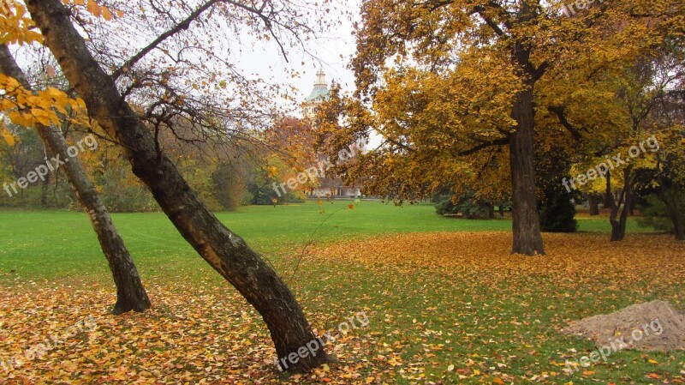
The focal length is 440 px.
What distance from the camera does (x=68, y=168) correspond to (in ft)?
20.3

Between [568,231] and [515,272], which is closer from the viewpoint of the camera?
[515,272]

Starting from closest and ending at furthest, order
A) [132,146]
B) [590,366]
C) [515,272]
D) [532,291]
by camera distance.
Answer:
[132,146]
[590,366]
[532,291]
[515,272]

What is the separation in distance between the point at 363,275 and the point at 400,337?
449 centimetres

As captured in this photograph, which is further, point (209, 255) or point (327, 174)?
point (327, 174)

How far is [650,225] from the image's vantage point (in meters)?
19.3

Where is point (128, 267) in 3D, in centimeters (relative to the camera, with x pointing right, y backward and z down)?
(-324, -658, 114)

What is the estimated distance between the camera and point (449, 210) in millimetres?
32781

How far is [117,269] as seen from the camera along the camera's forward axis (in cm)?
654

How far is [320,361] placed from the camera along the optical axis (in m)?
4.39

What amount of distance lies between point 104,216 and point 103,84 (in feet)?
11.0

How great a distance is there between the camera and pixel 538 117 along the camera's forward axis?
533 inches

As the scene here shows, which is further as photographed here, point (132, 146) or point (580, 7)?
point (580, 7)

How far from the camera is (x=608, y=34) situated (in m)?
11.9

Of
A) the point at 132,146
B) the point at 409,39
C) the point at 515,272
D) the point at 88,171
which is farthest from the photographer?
the point at 88,171

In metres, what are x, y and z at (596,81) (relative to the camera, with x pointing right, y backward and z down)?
(7.48, -12.84, -3.28)

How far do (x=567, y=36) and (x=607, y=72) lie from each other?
3224mm

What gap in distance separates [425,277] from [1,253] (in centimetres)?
1359

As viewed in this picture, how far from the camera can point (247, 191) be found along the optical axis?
49.9 metres

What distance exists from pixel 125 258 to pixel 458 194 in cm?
1230

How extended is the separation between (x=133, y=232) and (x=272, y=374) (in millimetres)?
19272

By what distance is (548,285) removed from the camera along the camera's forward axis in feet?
27.4

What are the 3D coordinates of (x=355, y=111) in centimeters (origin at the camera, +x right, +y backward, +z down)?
(36, -1190, -222)
